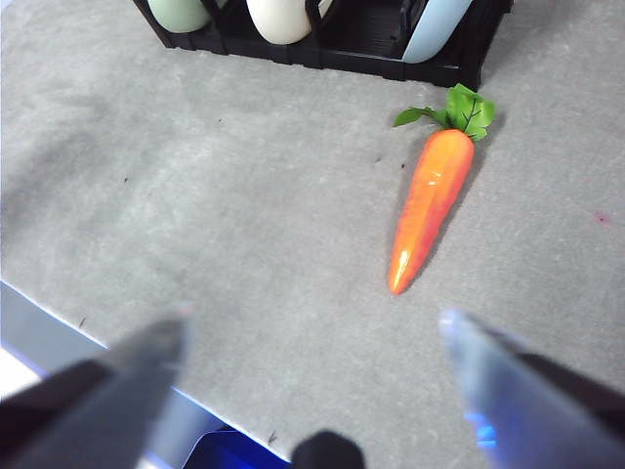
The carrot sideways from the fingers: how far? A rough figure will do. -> right by 10 centimetres
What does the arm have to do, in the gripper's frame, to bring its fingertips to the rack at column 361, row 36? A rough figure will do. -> right by 5 centimetres, then up by 10 centimetres, then forward by 42 centimetres
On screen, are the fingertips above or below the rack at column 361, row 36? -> below
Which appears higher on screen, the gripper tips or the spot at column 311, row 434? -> the gripper tips
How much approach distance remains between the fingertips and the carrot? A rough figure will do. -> approximately 23 centimetres
